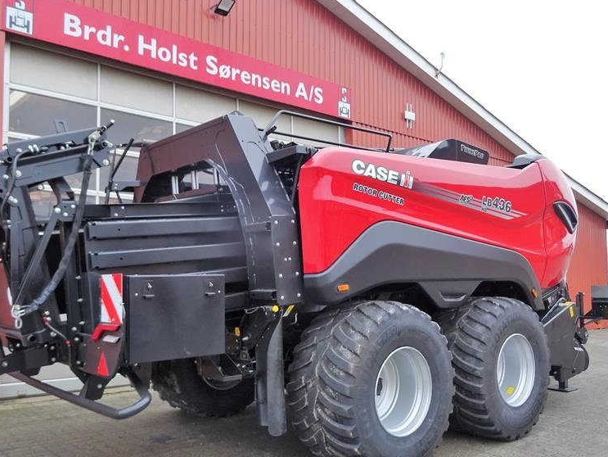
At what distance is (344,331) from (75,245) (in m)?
1.81

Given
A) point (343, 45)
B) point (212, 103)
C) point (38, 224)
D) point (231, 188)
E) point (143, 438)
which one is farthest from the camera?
point (343, 45)

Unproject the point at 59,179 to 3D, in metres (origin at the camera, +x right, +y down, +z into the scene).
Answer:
(-1.47, -0.29, 3.59)

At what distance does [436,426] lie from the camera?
171 inches

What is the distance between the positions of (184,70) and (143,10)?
906 mm

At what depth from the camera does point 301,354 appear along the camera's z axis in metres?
4.10

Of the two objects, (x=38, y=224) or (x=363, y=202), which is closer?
(x=38, y=224)

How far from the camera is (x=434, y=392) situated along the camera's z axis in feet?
14.4

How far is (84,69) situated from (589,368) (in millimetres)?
8440

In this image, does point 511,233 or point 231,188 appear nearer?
point 231,188

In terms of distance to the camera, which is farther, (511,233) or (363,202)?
(511,233)

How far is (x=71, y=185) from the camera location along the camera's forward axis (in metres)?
4.05

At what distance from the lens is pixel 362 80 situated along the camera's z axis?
11.0m

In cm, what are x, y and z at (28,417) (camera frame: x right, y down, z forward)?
(-277, 189, 592)

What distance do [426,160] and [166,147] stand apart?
2.14 meters

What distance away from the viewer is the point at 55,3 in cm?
708

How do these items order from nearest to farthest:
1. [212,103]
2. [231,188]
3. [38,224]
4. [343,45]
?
[38,224] → [231,188] → [212,103] → [343,45]

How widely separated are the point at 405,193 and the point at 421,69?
786 cm

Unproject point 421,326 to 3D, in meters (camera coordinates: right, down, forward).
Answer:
(0.84, 0.70, 4.35)

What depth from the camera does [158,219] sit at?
3860 millimetres

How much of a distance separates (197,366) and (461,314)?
7.39 ft

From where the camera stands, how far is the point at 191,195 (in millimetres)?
4886

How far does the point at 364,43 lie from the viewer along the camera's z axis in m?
11.1
